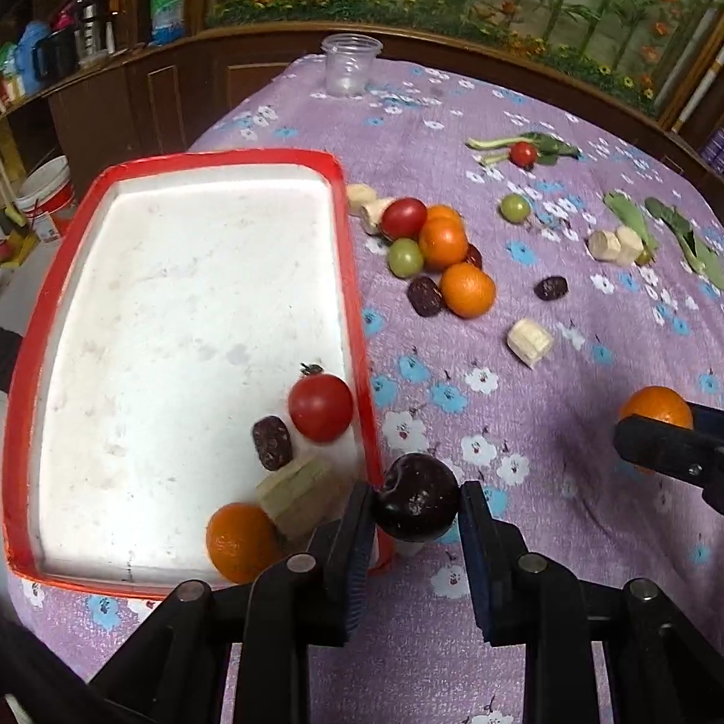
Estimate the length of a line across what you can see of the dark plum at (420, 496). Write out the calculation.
Actual span ≈ 2.8 cm
Endpoints: (399, 540), (438, 459)
Apparent span = √((438 - 399)² + (540 - 459)²) = 90 px
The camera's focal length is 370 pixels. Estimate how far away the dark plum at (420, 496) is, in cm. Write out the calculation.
Depth = focal length · actual span / apparent span = 370 · 2.8 / 90 = 11.5 cm
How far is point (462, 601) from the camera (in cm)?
16.8
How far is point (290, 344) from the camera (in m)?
0.204
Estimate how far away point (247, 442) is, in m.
0.175
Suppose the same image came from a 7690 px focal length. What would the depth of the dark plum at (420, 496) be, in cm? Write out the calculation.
Depth = focal length · actual span / apparent span = 7690 · 2.8 / 90 = 239.2 cm
